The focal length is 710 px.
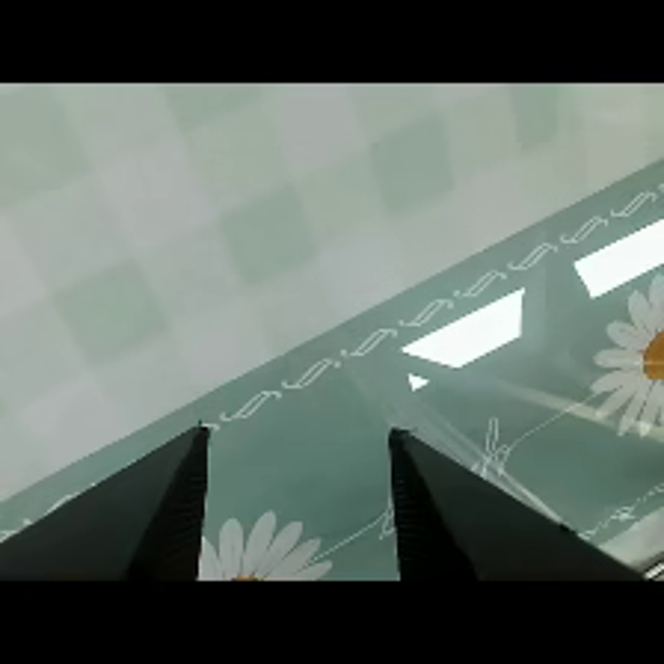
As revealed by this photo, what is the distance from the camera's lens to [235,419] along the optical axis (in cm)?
36.2

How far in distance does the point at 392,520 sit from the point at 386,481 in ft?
0.096

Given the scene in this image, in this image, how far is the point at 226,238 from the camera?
1.066 feet

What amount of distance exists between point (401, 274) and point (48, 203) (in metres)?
0.173

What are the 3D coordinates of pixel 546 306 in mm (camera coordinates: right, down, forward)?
(137, -21, 412)

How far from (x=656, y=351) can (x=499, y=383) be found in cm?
12.0

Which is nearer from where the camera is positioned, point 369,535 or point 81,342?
point 81,342

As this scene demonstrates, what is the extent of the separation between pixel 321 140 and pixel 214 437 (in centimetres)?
15.4

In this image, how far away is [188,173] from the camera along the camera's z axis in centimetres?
30.8

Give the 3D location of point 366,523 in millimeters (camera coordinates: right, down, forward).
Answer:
(33, 106, 420)

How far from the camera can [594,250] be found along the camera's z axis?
1.342ft

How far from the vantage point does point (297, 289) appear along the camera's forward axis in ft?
1.143

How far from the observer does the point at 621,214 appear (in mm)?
407

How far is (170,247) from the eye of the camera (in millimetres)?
317

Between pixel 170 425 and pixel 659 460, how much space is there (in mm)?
354

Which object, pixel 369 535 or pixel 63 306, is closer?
pixel 63 306

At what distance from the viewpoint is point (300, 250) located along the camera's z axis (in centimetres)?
34.1

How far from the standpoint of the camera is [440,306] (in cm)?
38.4

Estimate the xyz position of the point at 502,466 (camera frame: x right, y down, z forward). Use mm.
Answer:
(121, 77, 445)
